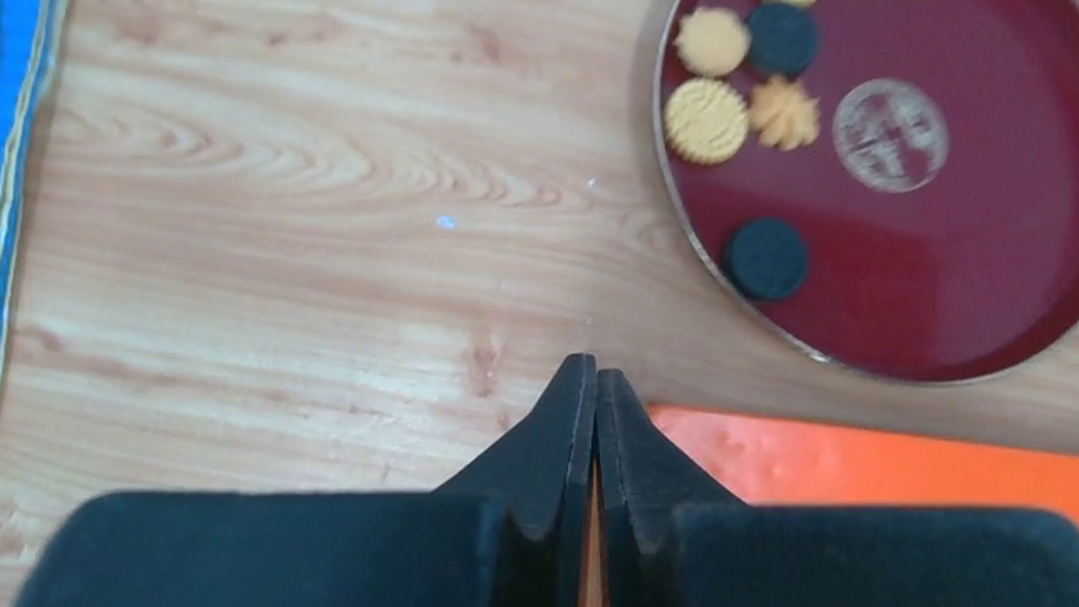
(1) If the robot picked up the round dark-red plate seen at x=1014, y=217, which horizontal direction would it need to carry it to reach the cookies?
Solution: left
(2) Is the measured width of one of the cookies below 10 cm? (Y/N)
Solution: Y
(3) Tell me whether the round dark-red plate seen at x=1014, y=217 needs to go down or up in the image to reach the cookies.
Solution: up
